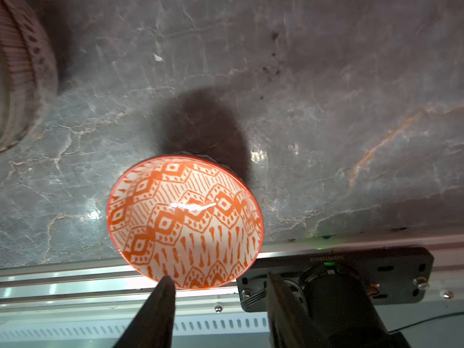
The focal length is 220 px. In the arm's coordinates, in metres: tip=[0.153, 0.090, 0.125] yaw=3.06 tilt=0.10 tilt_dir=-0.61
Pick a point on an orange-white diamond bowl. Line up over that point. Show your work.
Orange-white diamond bowl: at (185, 222)
Spot straight below the gripper: (229, 177)
Gap right in the picture: about -0.042 m
Gap up in the picture: about -0.051 m
Picture right, in the arm's axes = (cos(yaw), sin(yaw)) = (cos(3.06), sin(3.06)) = (-0.997, 0.082)
Picture up, in the arm's axes = (-sin(yaw), cos(yaw)) = (-0.082, -0.997)
Move = gap right * picture right + gap up * picture up = -0.042 * (-0.997, 0.082) + (-0.051) * (-0.082, -0.997) = (0.046, 0.047) m
New position = tip + move = (0.153, 0.090) + (0.046, 0.047) = (0.199, 0.137) m
Distance to move = sqrt(0.046^2 + 0.047^2) = 0.066 m
Already lined up (within 0.02 m)? 0.066 >= 0.02, so no
